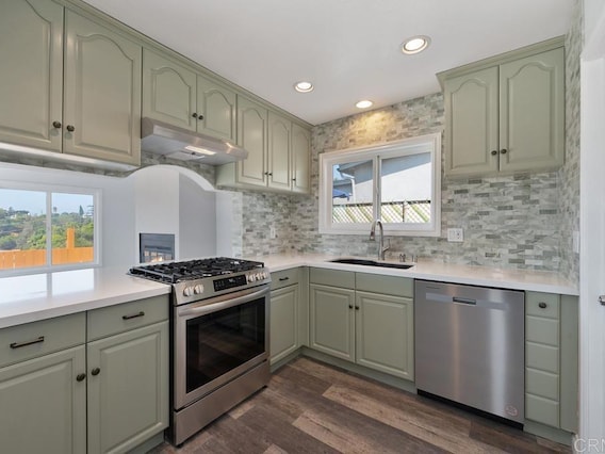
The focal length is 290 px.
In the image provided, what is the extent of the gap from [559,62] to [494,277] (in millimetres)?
1378

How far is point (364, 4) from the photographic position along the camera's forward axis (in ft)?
4.94

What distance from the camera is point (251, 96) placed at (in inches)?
98.2

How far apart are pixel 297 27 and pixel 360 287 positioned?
182 cm

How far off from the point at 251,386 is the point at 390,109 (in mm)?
2654

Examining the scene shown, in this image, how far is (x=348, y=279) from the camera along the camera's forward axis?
236 centimetres

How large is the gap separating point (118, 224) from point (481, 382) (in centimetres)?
582

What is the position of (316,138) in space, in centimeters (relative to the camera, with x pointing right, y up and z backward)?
(16, 101, -327)

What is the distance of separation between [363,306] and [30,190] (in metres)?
5.27

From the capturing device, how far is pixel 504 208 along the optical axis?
7.29 feet

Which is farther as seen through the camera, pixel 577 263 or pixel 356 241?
pixel 356 241

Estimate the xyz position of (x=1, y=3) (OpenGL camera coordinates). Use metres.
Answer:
(-1.36, 1.01, -1.28)

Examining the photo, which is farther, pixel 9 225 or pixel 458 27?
pixel 9 225

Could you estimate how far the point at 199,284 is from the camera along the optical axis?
167 centimetres

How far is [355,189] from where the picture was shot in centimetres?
308

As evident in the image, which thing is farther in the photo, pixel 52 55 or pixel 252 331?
pixel 252 331

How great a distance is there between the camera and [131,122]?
5.64ft

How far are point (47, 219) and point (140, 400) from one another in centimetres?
466

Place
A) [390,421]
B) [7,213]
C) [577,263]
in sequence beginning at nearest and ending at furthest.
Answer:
[577,263]
[390,421]
[7,213]

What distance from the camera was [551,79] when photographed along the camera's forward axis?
181 cm

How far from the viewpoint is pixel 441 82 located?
220cm

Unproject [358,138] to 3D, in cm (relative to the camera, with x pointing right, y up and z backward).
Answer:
(57, 92, -297)

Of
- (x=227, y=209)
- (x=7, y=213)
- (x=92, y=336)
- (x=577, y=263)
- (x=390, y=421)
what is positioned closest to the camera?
(x=92, y=336)
